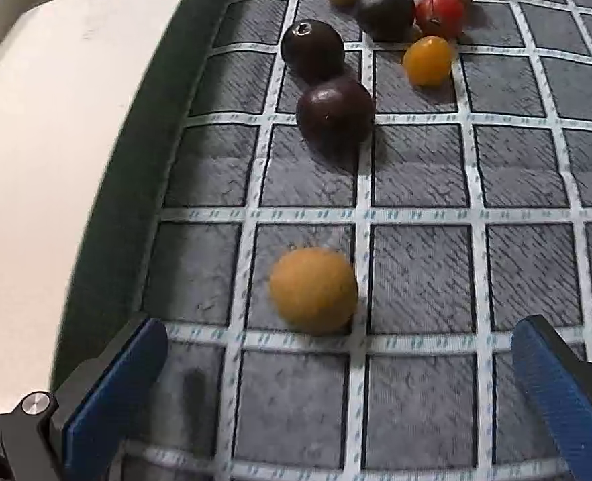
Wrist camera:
Operator: the spot at pixel (437, 462) or the spot at pixel (511, 205) nearer to camera
Robot: the spot at pixel (437, 462)
Operator: Tell me how far into the scene the bench at pixel (535, 208) sits, measured from the camera. Measure in inches.
Robot: 5.0 in
Operator: What's farther from the viewpoint: the cloth at pixel (535, 168) or the spot at pixel (294, 13)?
Robot: the spot at pixel (294, 13)
